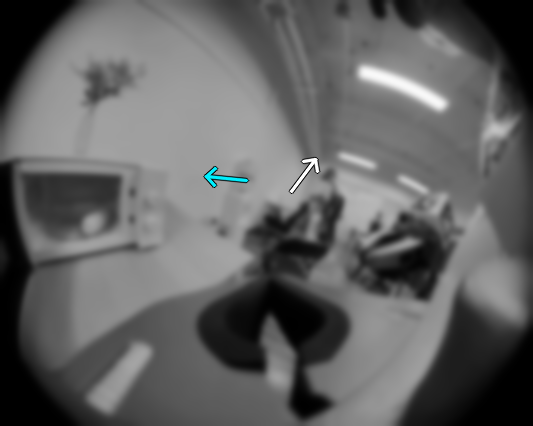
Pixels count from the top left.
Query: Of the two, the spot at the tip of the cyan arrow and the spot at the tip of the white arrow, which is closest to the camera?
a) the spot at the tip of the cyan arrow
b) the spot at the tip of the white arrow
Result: a) the spot at the tip of the cyan arrow
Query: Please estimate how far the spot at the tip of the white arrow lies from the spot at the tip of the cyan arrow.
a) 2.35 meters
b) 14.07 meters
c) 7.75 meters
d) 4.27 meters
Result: d) 4.27 meters
